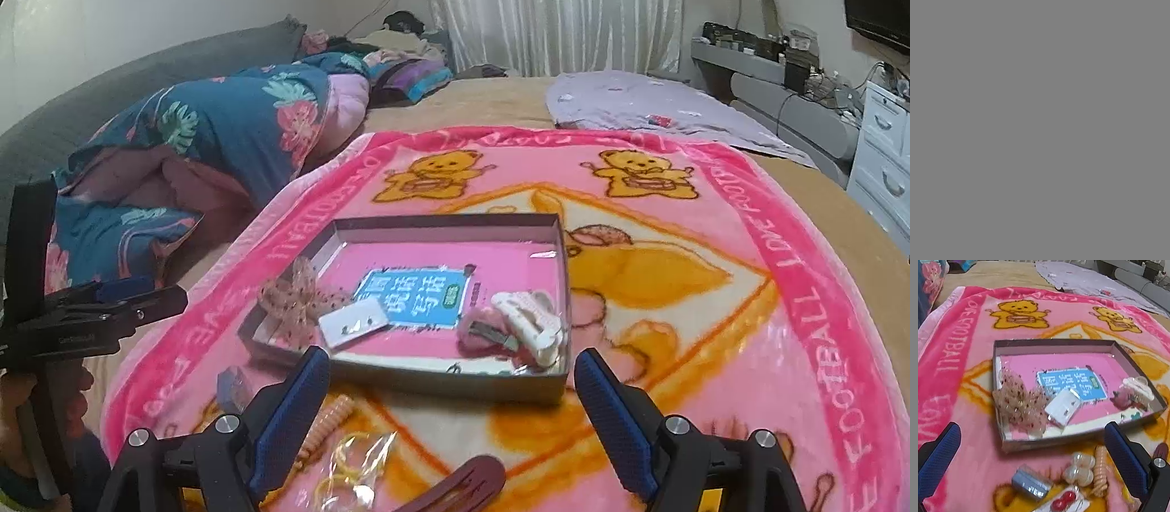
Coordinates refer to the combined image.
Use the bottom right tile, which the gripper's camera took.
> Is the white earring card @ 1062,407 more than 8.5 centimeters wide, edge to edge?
no
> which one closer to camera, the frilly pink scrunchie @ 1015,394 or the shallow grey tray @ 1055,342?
frilly pink scrunchie
